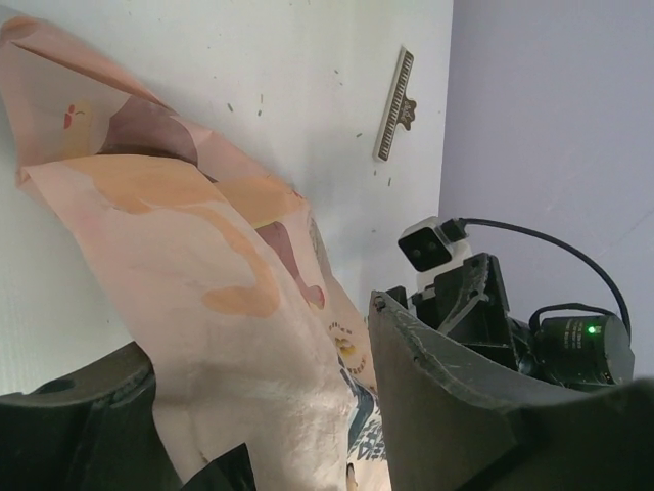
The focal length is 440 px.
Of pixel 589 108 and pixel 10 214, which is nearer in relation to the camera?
pixel 10 214

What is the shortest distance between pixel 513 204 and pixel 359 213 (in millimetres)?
371

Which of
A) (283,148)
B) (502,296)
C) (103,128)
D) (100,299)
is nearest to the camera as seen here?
(103,128)

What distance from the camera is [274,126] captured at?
14.35 inches

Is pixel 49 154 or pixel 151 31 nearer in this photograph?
pixel 49 154

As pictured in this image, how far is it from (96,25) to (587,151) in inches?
27.32

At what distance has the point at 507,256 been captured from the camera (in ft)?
2.580

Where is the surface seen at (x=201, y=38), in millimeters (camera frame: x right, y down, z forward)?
(-84, -138, 287)

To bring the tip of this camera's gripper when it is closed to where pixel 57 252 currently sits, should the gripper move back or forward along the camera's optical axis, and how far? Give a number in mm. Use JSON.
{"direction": "forward", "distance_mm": 76}

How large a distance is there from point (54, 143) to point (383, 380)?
0.191 metres

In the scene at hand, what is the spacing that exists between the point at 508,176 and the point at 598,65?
195 mm

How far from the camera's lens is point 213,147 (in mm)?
272

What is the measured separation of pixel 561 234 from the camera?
2.402ft

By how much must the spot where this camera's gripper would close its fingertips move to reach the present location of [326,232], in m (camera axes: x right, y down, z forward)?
(0.010, -0.032, 0.310)

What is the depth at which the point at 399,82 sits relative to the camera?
54.5cm

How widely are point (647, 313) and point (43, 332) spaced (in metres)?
0.794

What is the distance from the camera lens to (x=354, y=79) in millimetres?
464

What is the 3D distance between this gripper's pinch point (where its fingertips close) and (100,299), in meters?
0.160

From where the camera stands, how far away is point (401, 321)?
11.3 centimetres

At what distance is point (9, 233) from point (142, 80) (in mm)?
115

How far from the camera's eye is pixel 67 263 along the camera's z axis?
0.230 m

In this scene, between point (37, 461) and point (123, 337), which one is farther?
point (123, 337)

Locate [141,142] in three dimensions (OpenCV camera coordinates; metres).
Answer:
(-0.106, -0.059, 0.244)

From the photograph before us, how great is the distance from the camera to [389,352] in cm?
11.2

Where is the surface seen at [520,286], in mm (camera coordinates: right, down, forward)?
(336, 72, 786)

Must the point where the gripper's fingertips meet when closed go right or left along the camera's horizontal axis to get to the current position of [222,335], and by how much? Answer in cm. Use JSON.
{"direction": "left", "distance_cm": 1.8}

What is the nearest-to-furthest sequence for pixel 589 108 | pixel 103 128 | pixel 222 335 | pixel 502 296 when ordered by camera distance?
pixel 222 335 < pixel 103 128 < pixel 502 296 < pixel 589 108
